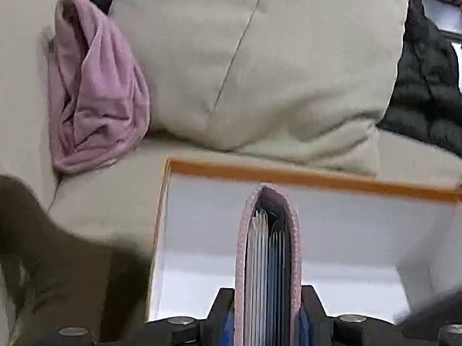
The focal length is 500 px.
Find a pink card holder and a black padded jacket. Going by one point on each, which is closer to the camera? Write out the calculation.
Pink card holder: at (267, 308), depth ≈ 13.0 cm
Black padded jacket: at (432, 98), depth ≈ 77.5 cm
Depths: 13.0 < 77.5
Closer: pink card holder
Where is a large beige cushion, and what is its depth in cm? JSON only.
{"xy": [261, 33], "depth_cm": 63.6}
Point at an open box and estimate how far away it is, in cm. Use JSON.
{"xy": [313, 184], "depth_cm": 44.2}
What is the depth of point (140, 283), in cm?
45.9
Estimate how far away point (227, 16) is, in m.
0.63
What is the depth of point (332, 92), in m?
0.64
